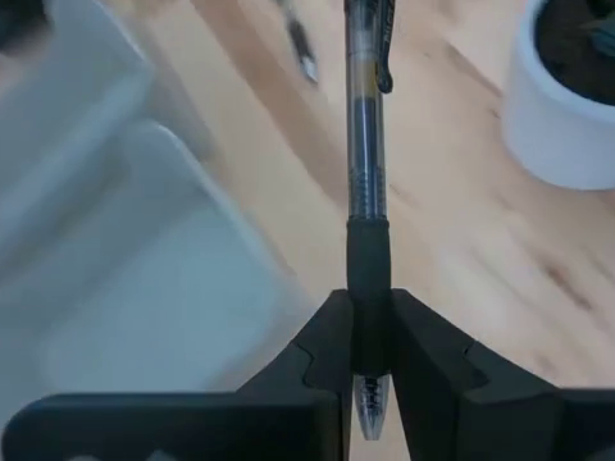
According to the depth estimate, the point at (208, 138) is 32.5 cm from the camera.
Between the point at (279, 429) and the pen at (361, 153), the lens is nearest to the point at (279, 429).
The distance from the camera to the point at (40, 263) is 26.3 cm.
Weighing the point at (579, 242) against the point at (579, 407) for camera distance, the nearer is the point at (579, 407).
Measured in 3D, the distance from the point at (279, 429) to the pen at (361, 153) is 8.2 cm.
